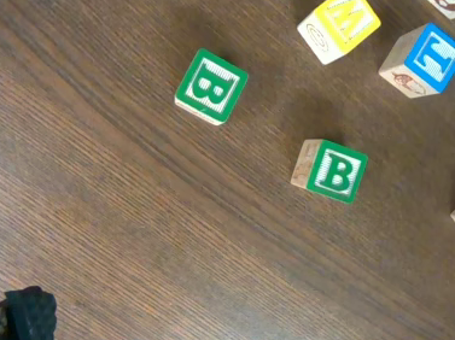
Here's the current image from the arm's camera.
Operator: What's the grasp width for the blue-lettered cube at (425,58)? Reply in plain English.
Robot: To fit around the blue-lettered cube at (425,58), the fingers should spread 1.5 inches.
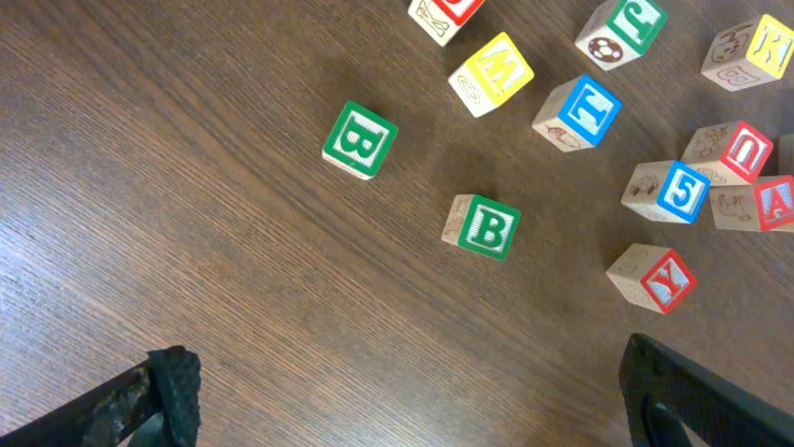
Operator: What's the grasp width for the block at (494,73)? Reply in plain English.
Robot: To fit around the block at (494,73), the fingers should spread 1.6 inches.
